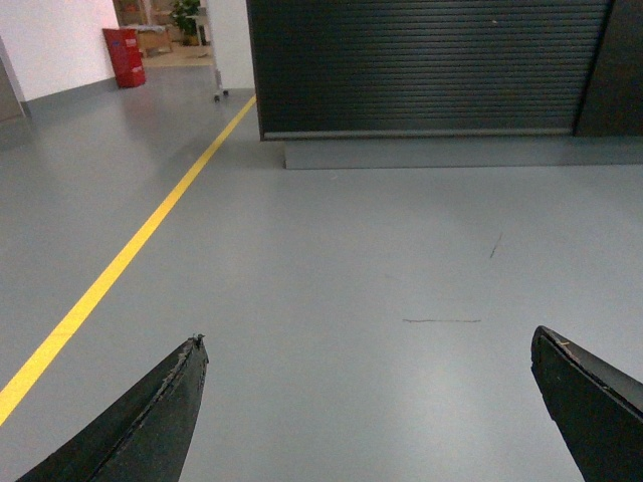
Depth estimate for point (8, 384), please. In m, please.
0.84
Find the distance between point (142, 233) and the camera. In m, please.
1.37
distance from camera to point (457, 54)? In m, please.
1.60
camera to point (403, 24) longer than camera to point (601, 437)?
Yes.
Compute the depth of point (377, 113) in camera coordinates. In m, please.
1.71
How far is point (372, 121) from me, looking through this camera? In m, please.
1.73
